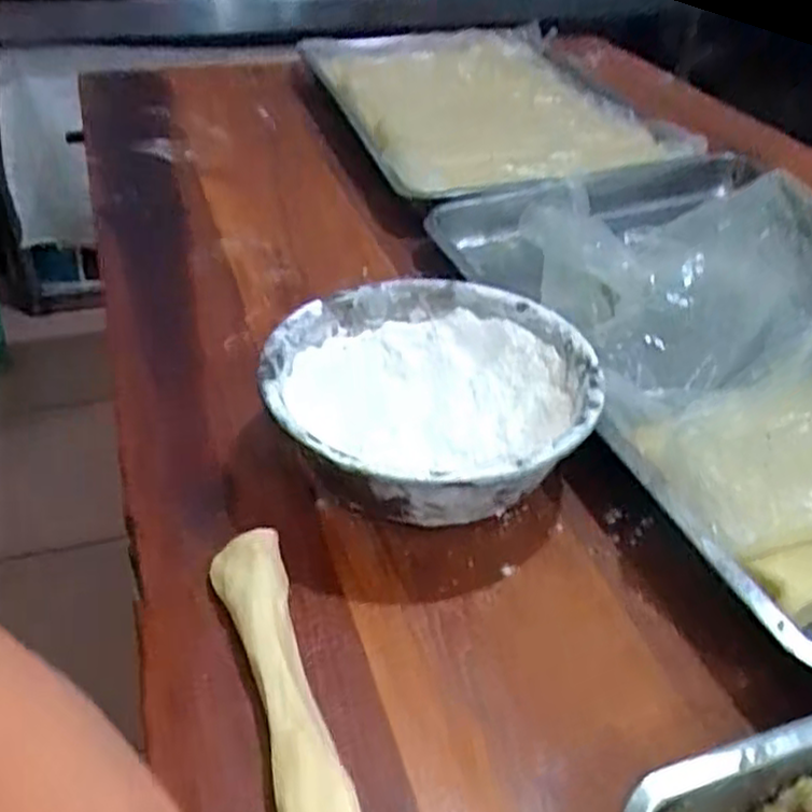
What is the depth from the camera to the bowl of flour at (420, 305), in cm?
57.2
